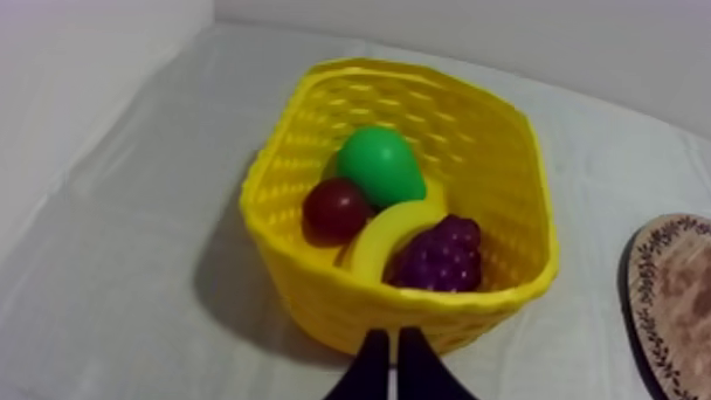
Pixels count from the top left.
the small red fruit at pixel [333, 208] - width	54 millimetres
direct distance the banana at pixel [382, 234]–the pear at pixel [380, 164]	59 millimetres
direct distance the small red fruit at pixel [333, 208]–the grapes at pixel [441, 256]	94 millimetres
